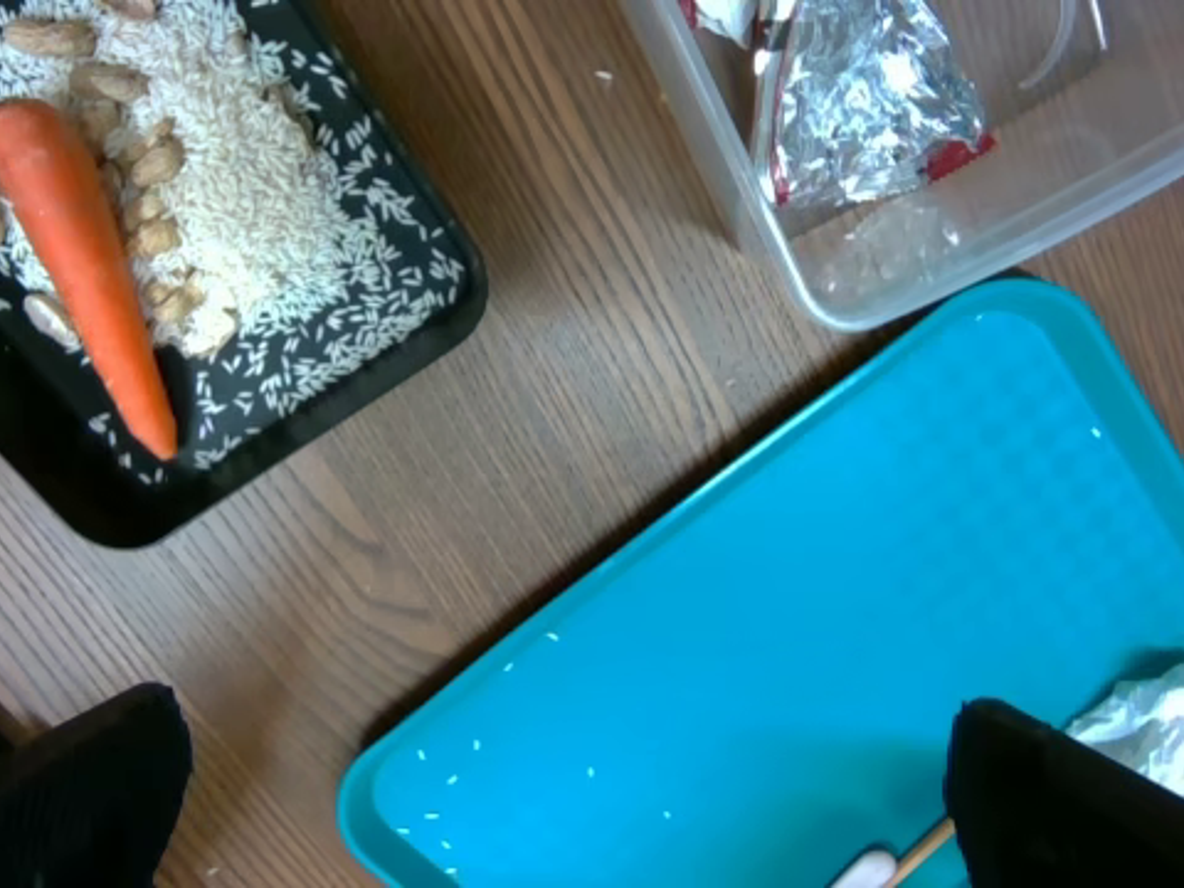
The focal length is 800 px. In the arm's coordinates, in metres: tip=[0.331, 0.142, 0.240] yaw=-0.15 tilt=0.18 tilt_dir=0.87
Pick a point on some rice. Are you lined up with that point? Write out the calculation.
Rice: pixel (275, 247)
Going straight down, the gripper lands at: (513, 346)
Gap right in the image: about -0.091 m
Gap up in the image: about 0.041 m
Image right, in the arm's axes = (cos(yaw), sin(yaw)) = (cos(-0.15), sin(-0.15)) = (0.989, -0.149)
Image up, in the arm's axes = (-sin(yaw), cos(yaw)) = (0.149, 0.989)
Move = gap right * image right + gap up * image up = -0.091 * (0.989, -0.149) + 0.041 * (0.149, 0.989) = (-0.084, 0.054) m
Goal = tip + move = (0.331, 0.142) + (-0.084, 0.054) = (0.247, 0.196) m
Length of the move = sqrt((-0.084)^2 + 0.054^2) = 0.100 m
Lined up (within 0.02 m)? 0.100 >= 0.02, so no
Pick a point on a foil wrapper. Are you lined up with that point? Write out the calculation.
Foil wrapper: pixel (871, 109)
Going straight down, the gripper lands at: (513, 346)
Gap right in the image: about 0.127 m
Gap up in the image: about 0.091 m
Image right, in the arm's axes = (cos(yaw), sin(yaw)) = (cos(-0.15), sin(-0.15)) = (0.989, -0.149)
Image up, in the arm's axes = (-sin(yaw), cos(yaw)) = (0.149, 0.989)
Move = gap right * image right + gap up * image up = 0.127 * (0.989, -0.149) + 0.091 * (0.149, 0.989) = (0.139, 0.071) m
Goal = tip + move = (0.331, 0.142) + (0.139, 0.071) = (0.470, 0.213) m
Length of the move = sqrt(0.139^2 + 0.071^2) = 0.156 m
Lined up (within 0.02 m)? 0.156 >= 0.02, so no
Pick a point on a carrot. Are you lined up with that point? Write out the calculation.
Carrot: pixel (38, 151)
Going straight down, the gripper lands at: (513, 346)
Gap right in the image: about -0.156 m
Gap up in the image: about 0.074 m
Image right, in the arm's axes = (cos(yaw), sin(yaw)) = (cos(-0.15), sin(-0.15)) = (0.989, -0.149)
Image up, in the arm's axes = (-sin(yaw), cos(yaw)) = (0.149, 0.989)
Move = gap right * image right + gap up * image up = -0.156 * (0.989, -0.149) + 0.074 * (0.149, 0.989) = (-0.143, 0.096) m
Goal = tip + move = (0.331, 0.142) + (-0.143, 0.096) = (0.188, 0.238) m
Length of the move = sqrt((-0.143)^2 + 0.096^2) = 0.172 m
Lined up (within 0.02 m)? 0.172 >= 0.02, so no
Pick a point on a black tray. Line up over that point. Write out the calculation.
Black tray: pixel (33, 398)
Going straight down, the gripper lands at: (513, 346)
Gap right in the image: about -0.190 m
Gap up in the image: about -0.017 m
Image right, in the arm's axes = (cos(yaw), sin(yaw)) = (cos(-0.15), sin(-0.15)) = (0.989, -0.149)
Image up, in the arm's axes = (-sin(yaw), cos(yaw)) = (0.149, 0.989)
Move = gap right * image right + gap up * image up = -0.190 * (0.989, -0.149) + (-0.017) * (0.149, 0.989) = (-0.190, 0.011) m
Goal = tip + move = (0.331, 0.142) + (-0.190, 0.011) = (0.141, 0.153) m
Length of the move = sqrt((-0.190)^2 + 0.011^2) = 0.190 m
Lined up already (within 0.02 m)? 0.190 >= 0.02, so no
